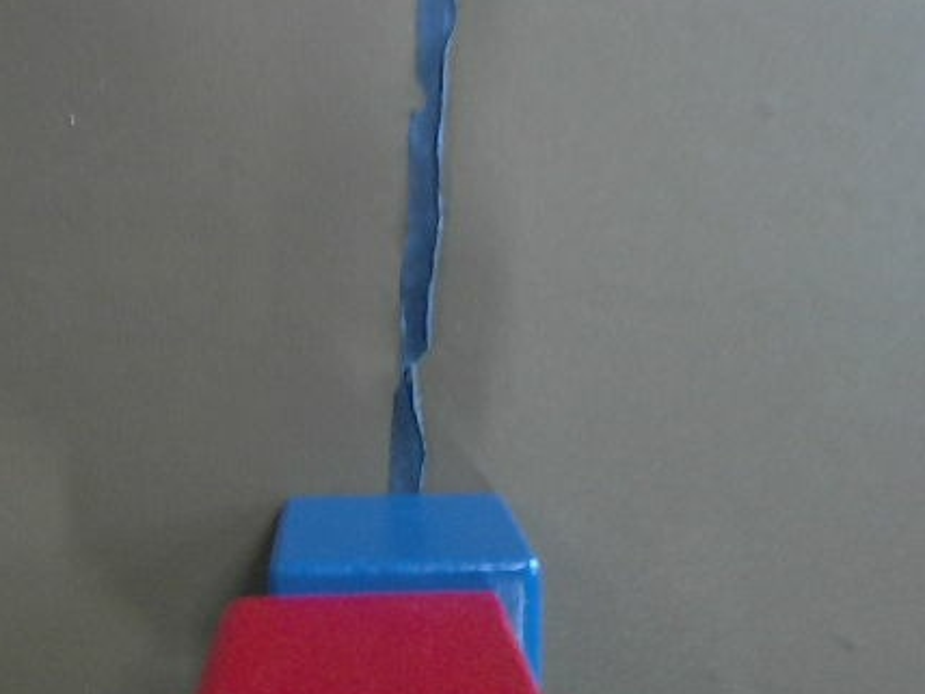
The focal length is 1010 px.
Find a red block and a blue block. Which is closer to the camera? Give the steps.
Red block: pixel (435, 654), depth ~ 15.5 cm
Blue block: pixel (424, 561), depth ~ 18.2 cm
Comparison: 15.5 < 18.2
Closer: red block
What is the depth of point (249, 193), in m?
0.227
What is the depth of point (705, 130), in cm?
23.5
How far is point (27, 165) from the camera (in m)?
0.223
